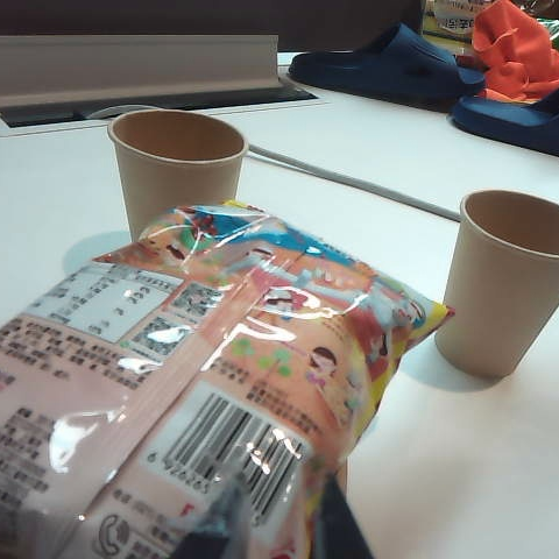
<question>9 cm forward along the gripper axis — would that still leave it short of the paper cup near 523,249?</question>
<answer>yes</answer>
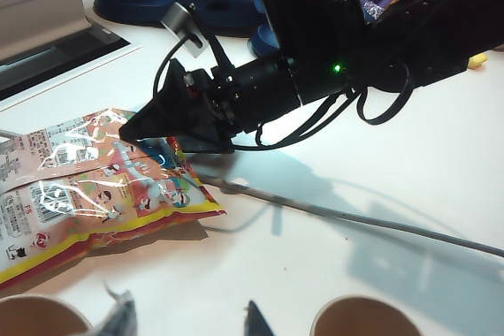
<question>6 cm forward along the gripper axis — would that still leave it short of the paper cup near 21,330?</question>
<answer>yes</answer>
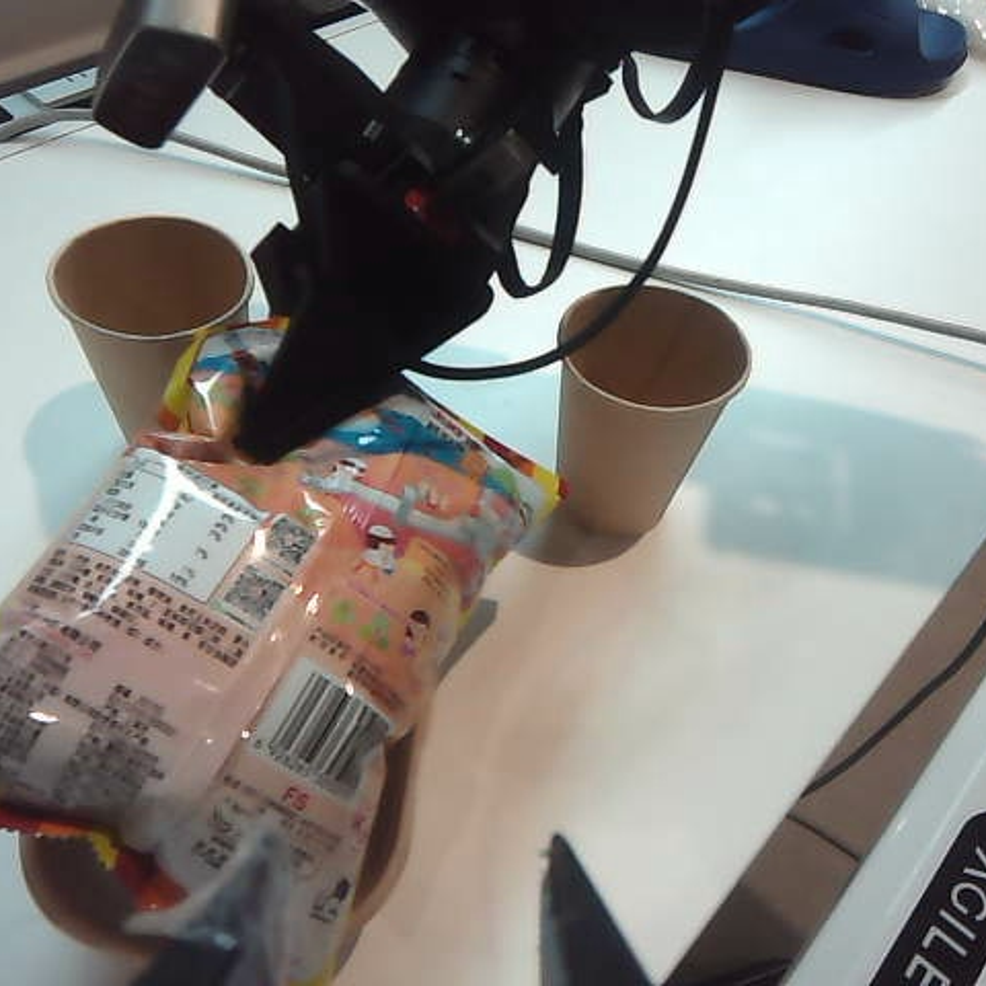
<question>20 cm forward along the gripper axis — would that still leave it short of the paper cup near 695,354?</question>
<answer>yes</answer>
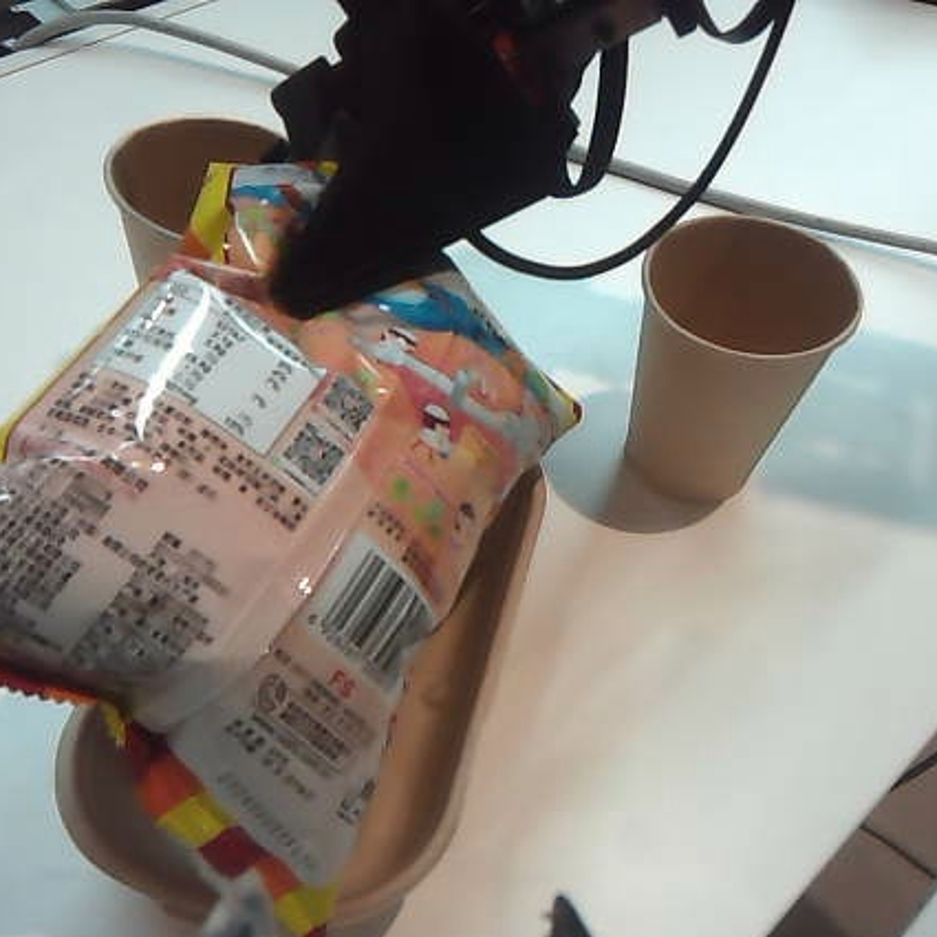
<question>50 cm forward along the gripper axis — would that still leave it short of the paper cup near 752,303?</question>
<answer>no</answer>
